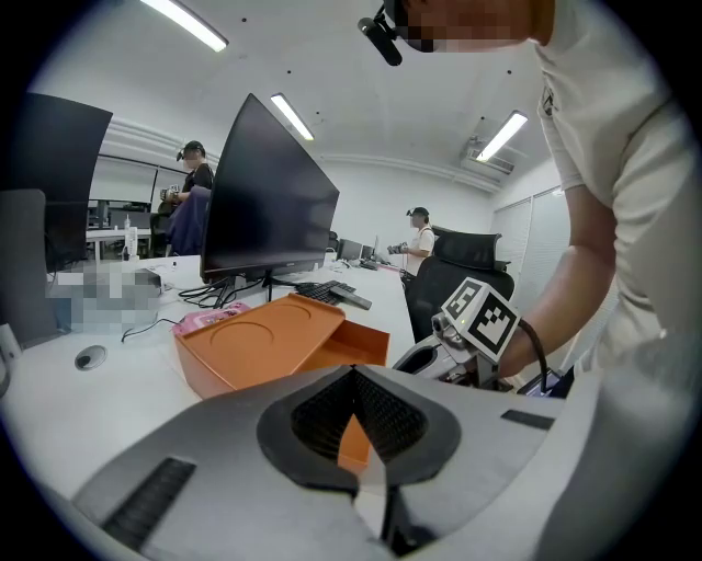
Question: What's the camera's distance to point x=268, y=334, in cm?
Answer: Around 21.7 cm

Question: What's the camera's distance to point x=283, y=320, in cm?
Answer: Around 26.5 cm

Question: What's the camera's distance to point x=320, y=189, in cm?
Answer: Around 59.2 cm

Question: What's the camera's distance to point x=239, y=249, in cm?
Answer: Around 32.3 cm

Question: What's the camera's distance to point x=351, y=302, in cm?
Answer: Around 63.0 cm

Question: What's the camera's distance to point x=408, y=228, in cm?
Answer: Around 328.8 cm

